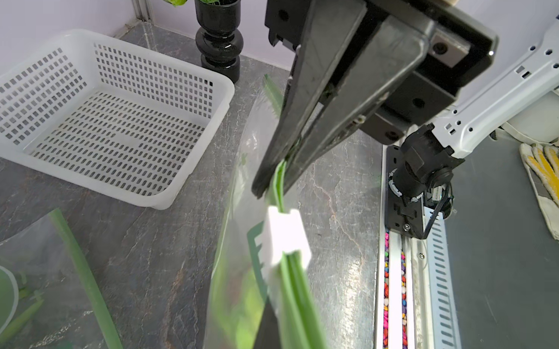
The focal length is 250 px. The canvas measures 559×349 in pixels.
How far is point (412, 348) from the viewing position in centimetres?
39.0

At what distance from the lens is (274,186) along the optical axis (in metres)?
0.089

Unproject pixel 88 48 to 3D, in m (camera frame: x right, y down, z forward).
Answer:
(-0.376, -0.234, 0.486)

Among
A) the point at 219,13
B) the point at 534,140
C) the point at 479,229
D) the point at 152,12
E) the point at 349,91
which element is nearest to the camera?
the point at 349,91

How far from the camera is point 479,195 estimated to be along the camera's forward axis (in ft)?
1.807

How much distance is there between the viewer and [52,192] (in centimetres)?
42.2

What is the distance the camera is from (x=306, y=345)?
6.9cm

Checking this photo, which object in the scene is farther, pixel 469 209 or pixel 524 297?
pixel 469 209

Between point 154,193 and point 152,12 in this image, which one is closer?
point 154,193

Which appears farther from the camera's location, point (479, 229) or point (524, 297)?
point (479, 229)

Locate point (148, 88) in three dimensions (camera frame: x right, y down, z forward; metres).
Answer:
(-0.270, -0.167, 0.515)

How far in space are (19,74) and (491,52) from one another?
618mm

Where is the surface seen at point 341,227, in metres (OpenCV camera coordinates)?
(0.112, 0.087, 0.469)

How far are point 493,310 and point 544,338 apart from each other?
79 mm

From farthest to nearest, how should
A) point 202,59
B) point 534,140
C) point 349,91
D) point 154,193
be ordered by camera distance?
point 534,140 > point 202,59 > point 154,193 > point 349,91

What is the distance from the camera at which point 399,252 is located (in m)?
0.461

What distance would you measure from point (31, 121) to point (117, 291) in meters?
0.328

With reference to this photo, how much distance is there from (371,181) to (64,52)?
2.109 feet

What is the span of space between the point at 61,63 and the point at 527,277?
0.936 metres

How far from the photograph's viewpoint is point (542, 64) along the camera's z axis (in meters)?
0.295

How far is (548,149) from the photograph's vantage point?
0.650 meters

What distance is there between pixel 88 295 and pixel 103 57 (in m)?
0.408

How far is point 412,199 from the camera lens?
1.621ft
